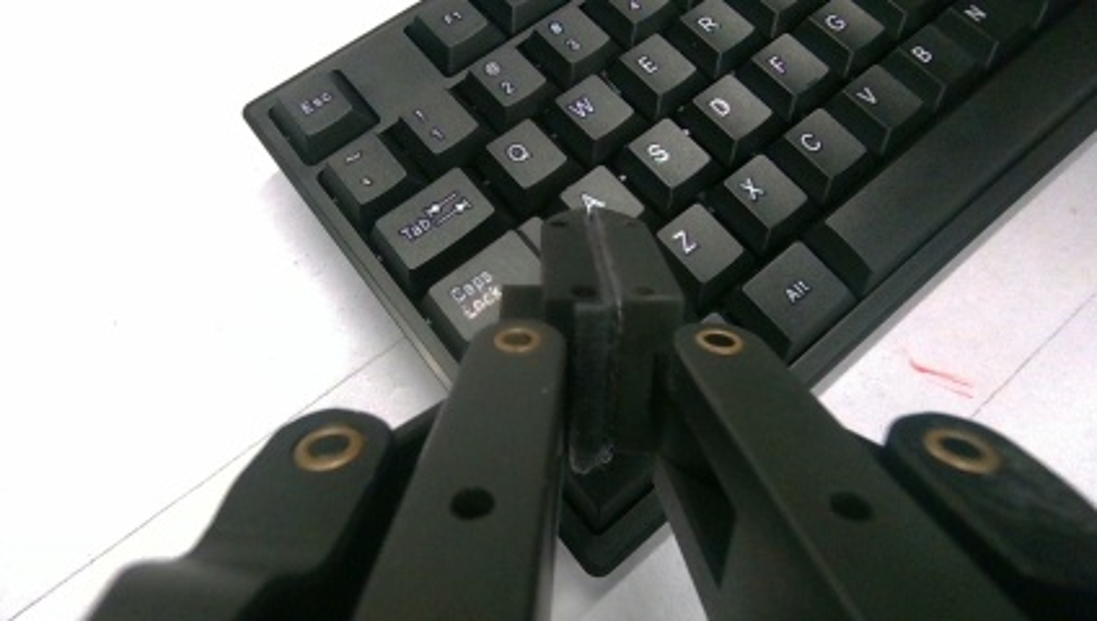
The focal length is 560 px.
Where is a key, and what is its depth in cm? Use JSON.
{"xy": [790, 304], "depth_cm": 10.9}
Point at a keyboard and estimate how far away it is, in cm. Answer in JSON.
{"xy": [816, 135], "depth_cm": 12.1}
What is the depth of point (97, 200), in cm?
14.0
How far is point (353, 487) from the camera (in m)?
0.057
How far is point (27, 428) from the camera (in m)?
0.120
